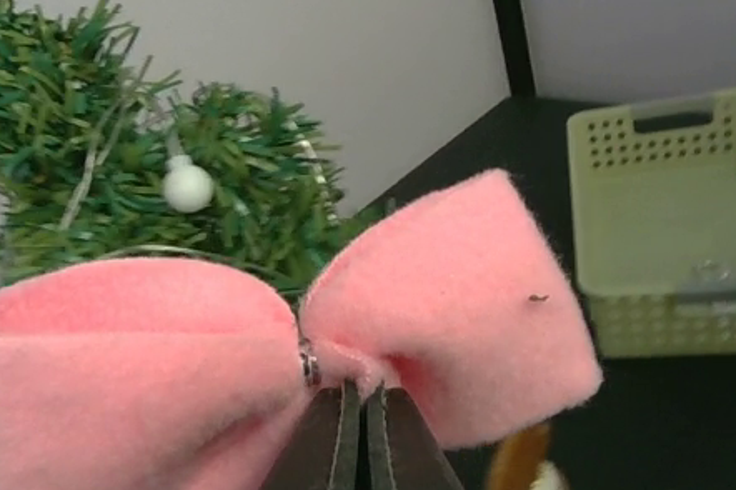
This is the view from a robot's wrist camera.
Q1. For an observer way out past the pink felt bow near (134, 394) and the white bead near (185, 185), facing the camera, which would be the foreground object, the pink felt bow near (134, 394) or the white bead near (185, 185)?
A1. the white bead

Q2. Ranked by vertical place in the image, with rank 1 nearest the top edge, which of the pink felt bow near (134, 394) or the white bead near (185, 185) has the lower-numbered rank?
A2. the white bead

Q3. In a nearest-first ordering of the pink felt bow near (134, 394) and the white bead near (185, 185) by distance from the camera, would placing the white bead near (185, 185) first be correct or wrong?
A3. wrong

